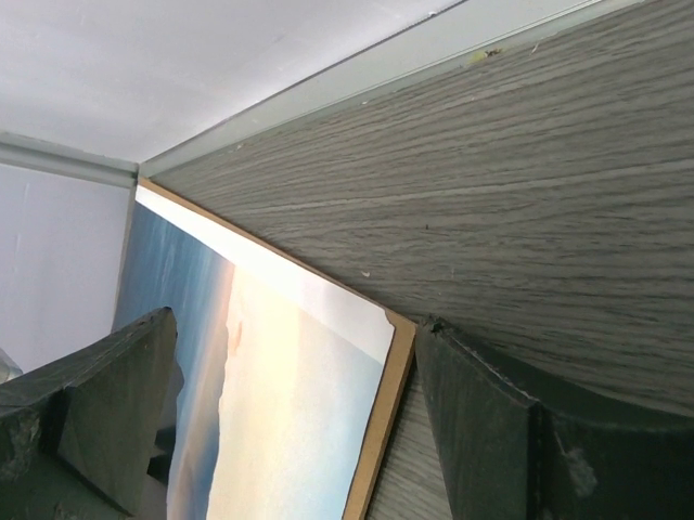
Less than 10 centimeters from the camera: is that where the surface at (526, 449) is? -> yes
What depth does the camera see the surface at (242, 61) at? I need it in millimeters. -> 236 millimeters
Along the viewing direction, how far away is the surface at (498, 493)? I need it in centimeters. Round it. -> 9 centimeters
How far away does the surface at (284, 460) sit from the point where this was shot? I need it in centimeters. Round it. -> 20 centimeters
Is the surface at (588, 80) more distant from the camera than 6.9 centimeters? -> yes
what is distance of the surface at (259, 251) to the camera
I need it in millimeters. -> 245 millimeters
